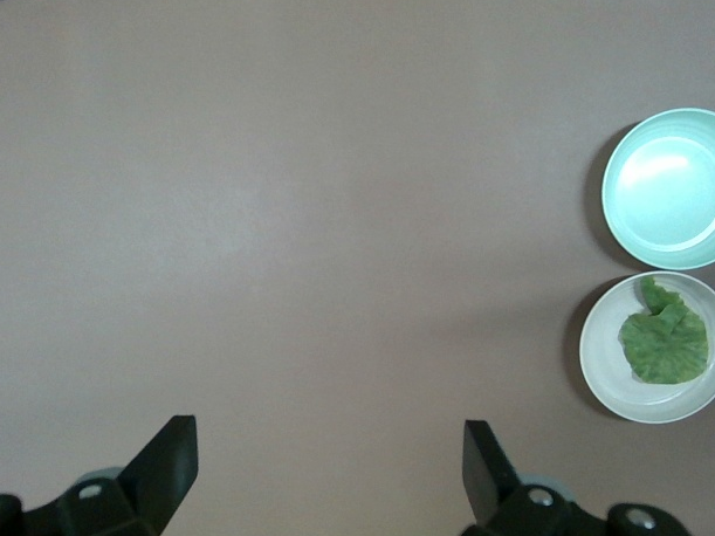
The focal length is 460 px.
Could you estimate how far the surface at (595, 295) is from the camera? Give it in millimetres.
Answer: About 591 millimetres from the camera.
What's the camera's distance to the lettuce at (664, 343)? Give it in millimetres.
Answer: About 580 millimetres from the camera.
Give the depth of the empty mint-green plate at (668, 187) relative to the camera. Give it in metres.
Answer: It's roughly 0.573 metres from the lens.
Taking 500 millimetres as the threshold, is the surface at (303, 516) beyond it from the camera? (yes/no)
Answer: Yes.
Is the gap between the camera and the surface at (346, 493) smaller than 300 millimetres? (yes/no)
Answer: No.
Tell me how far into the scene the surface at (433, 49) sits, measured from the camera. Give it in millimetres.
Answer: The surface at (433, 49) sits about 573 millimetres away.
